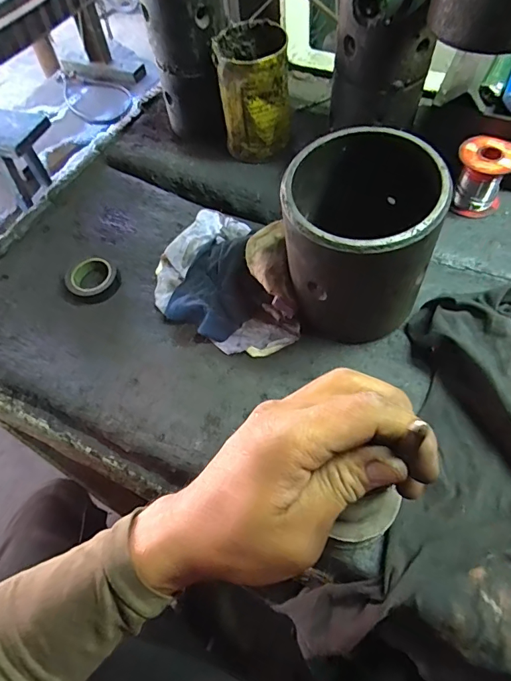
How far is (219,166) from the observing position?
0.52 meters

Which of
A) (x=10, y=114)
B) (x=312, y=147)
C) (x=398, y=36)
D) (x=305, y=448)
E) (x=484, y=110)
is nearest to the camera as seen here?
(x=305, y=448)

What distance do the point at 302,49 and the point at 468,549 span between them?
0.60m

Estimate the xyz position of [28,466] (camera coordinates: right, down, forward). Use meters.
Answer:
(-0.658, 0.364, 1.270)

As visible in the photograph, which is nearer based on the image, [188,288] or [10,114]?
[188,288]

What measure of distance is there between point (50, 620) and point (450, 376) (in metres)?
0.32

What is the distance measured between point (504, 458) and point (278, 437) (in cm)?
21.4

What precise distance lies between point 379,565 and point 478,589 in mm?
62

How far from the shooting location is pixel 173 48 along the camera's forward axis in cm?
44.4

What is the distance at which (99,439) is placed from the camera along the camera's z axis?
0.37m

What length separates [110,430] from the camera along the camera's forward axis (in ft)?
1.19

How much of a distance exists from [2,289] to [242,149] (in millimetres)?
299

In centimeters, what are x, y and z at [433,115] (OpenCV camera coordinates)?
(17.2, -21.8, 42.6)

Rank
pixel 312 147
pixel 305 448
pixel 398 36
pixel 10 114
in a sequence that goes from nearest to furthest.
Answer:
pixel 305 448 → pixel 312 147 → pixel 398 36 → pixel 10 114

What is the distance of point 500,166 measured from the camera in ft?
1.31

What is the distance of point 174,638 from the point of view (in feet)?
2.89

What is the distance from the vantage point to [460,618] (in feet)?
0.88

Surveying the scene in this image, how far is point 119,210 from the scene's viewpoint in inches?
19.18

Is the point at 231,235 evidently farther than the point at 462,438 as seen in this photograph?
Yes

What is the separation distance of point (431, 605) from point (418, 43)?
1.420 feet

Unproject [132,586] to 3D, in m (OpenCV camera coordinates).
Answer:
(-0.063, 0.126, 0.225)

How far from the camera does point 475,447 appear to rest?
1.065ft

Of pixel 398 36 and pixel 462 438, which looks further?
pixel 398 36
